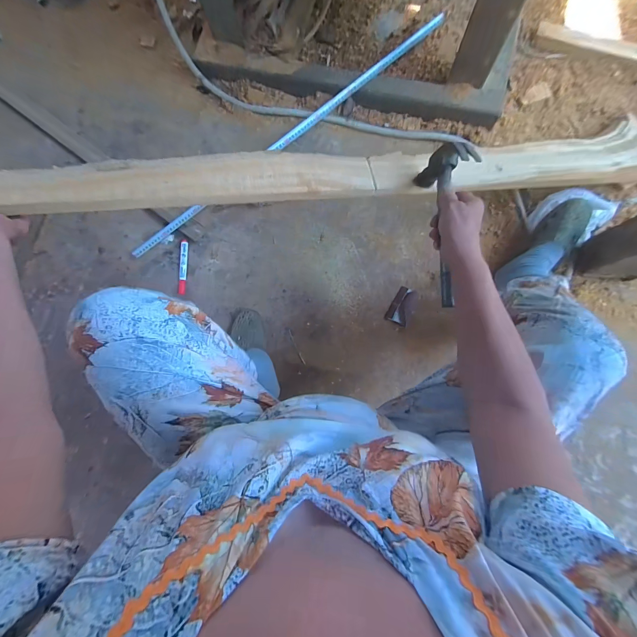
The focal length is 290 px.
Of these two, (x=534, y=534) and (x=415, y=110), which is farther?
(x=415, y=110)

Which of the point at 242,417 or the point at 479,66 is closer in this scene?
the point at 242,417

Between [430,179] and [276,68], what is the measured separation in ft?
2.099

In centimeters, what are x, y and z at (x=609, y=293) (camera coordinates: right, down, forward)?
(70.2, -6.0, 71.1)

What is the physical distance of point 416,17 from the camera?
84.5cm

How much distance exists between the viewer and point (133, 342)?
0.340 metres

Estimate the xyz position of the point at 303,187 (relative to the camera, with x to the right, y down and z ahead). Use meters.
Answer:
(-0.022, -0.200, 0.449)

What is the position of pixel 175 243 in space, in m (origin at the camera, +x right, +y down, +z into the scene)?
(-0.392, -0.205, 0.806)

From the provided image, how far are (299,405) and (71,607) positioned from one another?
265 millimetres

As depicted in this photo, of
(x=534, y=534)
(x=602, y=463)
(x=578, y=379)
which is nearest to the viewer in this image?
(x=534, y=534)

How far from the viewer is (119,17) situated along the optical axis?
3.123 feet

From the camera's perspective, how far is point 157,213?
0.823 meters

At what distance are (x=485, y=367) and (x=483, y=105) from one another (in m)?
0.765

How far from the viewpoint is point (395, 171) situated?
0.499m

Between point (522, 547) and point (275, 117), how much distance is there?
1.020m

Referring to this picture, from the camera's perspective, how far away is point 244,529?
0.197 metres

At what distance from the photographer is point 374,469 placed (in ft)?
0.792

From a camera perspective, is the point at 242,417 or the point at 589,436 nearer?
the point at 242,417

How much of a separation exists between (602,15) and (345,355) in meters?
1.200

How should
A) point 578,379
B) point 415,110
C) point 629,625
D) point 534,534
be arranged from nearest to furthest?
point 629,625, point 534,534, point 578,379, point 415,110

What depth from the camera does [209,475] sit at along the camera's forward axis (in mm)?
236

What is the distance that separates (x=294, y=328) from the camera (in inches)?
29.33

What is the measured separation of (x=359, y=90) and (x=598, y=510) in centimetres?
115.8
